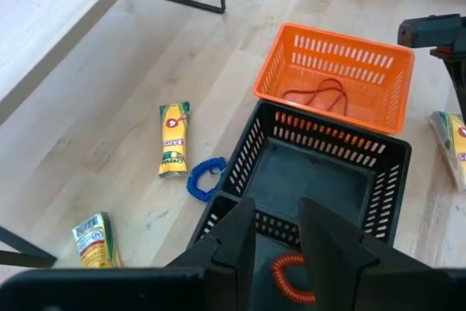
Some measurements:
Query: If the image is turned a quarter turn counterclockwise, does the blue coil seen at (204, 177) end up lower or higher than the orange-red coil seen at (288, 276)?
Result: lower
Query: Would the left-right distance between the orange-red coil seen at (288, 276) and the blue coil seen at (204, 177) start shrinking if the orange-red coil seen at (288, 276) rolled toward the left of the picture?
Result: yes
